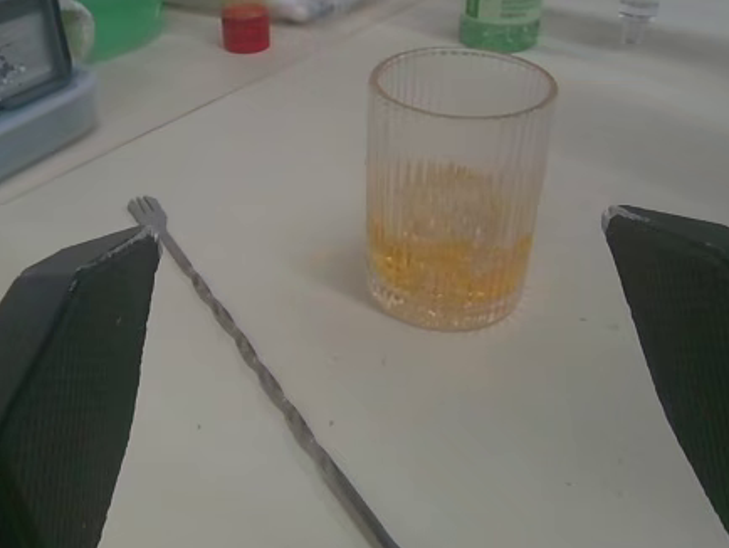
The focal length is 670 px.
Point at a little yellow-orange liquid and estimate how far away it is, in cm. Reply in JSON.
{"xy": [447, 244], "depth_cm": 24.7}
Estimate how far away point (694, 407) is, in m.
0.08
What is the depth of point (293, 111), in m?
0.43
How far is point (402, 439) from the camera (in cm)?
21.4
